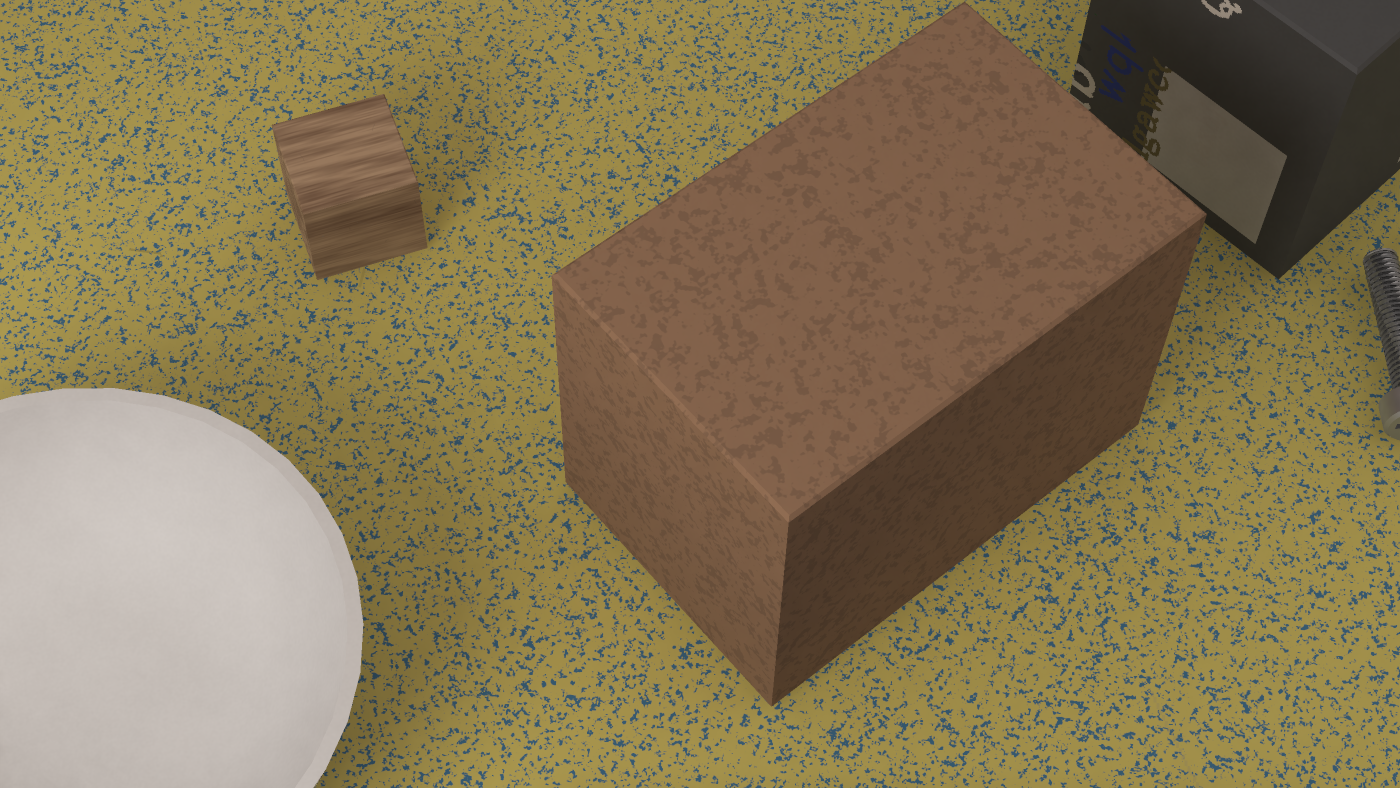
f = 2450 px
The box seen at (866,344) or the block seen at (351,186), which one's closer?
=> It looks like the box is nearer.
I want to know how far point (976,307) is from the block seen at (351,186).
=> 154 millimeters
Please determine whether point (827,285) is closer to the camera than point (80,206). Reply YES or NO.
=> YES
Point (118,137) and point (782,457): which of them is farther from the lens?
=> Point (118,137), by depth.
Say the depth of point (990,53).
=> Maybe 491 millimeters.
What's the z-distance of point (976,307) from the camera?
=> Estimated at 459 millimeters.
